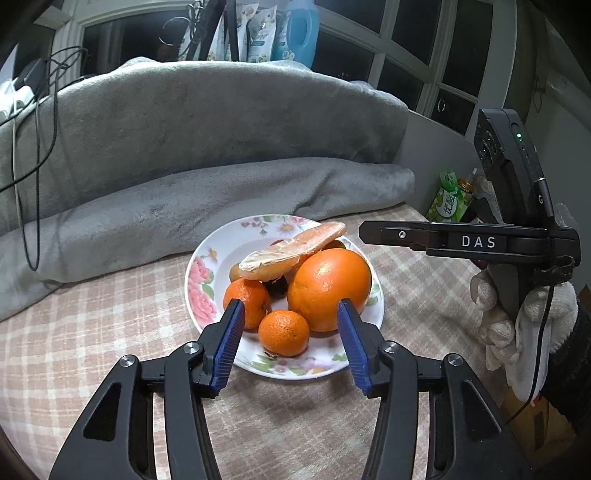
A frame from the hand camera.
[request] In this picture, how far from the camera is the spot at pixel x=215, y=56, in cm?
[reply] ~40.4 cm
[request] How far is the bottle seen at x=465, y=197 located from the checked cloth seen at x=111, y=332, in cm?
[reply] ~89.6 cm
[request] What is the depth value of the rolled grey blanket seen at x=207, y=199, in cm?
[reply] ~22.9 cm
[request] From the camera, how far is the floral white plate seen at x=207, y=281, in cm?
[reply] ~18.7 cm
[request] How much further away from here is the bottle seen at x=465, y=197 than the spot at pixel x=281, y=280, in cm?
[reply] ~38.1 cm
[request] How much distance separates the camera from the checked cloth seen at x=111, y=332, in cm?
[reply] ~14.7 cm
